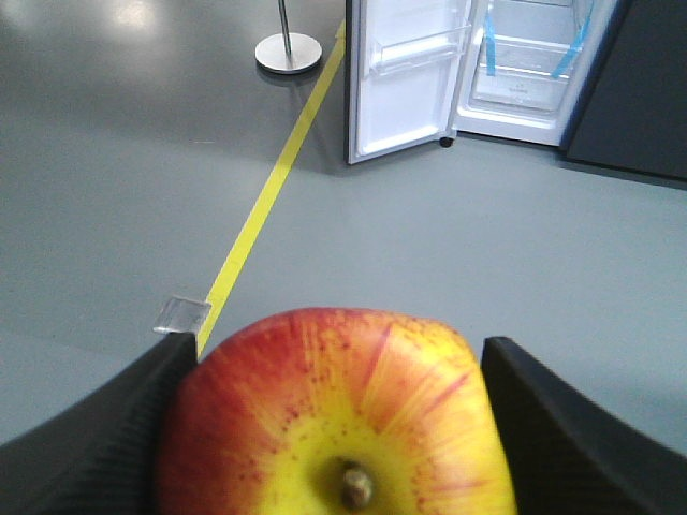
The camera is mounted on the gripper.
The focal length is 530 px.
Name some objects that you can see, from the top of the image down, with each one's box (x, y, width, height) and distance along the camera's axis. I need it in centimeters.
- open refrigerator: [347, 0, 270, 164]; 155.3 cm
- round white stand base: [255, 32, 67, 42]; 219.3 cm

